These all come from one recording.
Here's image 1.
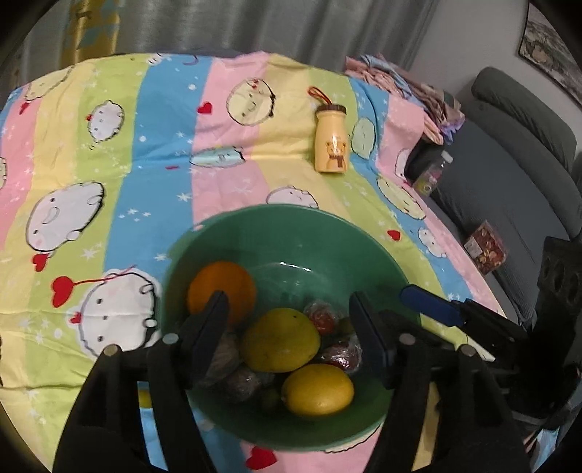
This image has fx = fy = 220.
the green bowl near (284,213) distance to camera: 21.3 centimeters
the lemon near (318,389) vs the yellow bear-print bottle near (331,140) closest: the lemon
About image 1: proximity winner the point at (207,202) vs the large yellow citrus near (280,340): the large yellow citrus near (280,340)
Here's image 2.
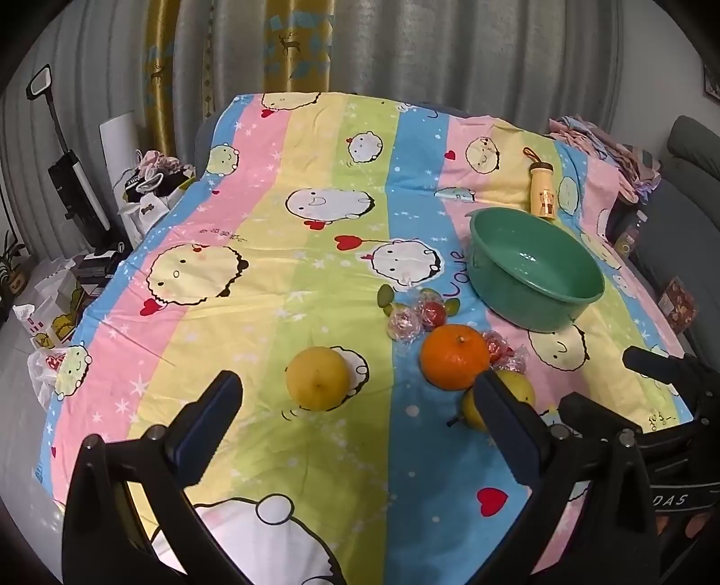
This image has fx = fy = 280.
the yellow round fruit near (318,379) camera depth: 19.2 centimeters
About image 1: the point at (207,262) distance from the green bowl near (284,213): 8.5 centimeters
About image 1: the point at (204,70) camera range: 30.1 centimeters
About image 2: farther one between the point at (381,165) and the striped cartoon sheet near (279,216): the point at (381,165)
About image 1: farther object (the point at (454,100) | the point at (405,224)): the point at (454,100)
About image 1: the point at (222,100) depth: 32.6 centimeters
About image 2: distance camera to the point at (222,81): 68.4 centimeters
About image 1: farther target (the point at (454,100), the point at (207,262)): the point at (454,100)
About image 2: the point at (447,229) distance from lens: 46.0 centimeters
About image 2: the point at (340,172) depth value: 57.7 centimeters
